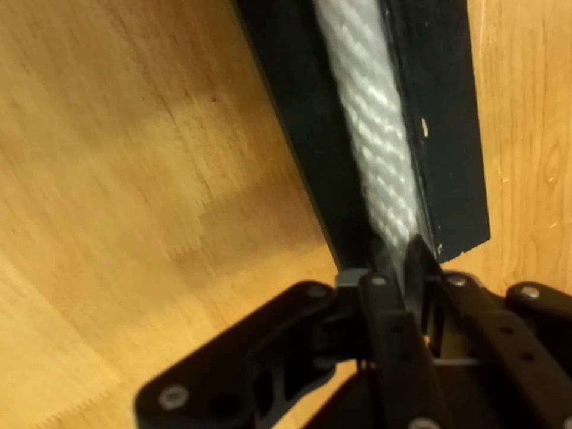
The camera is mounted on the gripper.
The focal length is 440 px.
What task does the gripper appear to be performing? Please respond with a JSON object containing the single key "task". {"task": "handling a white rope along a black channel"}
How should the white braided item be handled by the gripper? It should be held firmly but without excessive force, and moved steadily so that it does not slip, twist or fray.
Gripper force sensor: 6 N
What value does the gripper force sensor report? 6 N
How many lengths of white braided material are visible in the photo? There is one length of white braided material visible.
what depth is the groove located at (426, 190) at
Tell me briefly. The distance between the lens and the groove located at (426, 190) is 158 millimetres.
